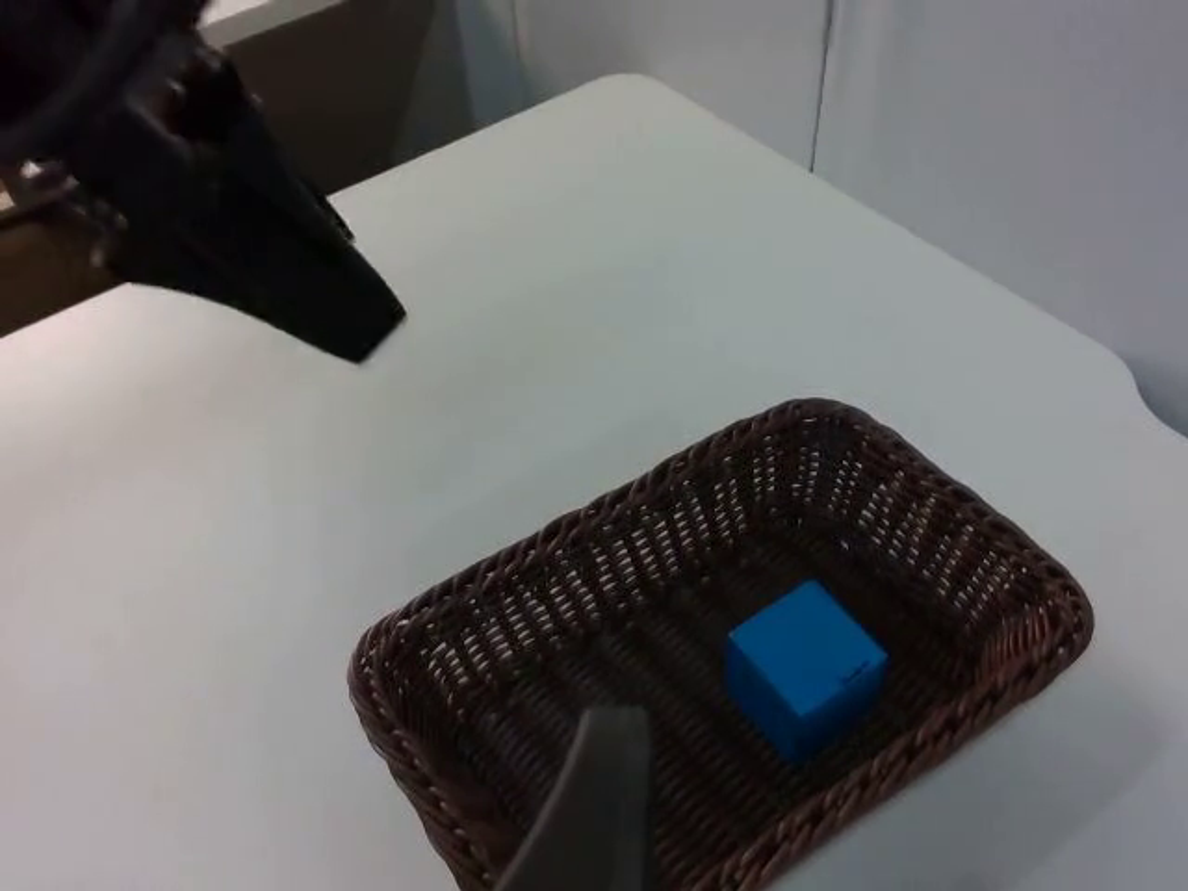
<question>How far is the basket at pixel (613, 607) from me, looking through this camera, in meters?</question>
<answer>About 0.575 meters</answer>
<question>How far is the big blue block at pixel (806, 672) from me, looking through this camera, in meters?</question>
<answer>About 0.487 meters</answer>
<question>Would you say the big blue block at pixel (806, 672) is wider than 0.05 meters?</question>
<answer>Yes</answer>
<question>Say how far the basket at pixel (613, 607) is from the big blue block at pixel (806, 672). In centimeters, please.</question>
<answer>About 12.1 centimeters</answer>
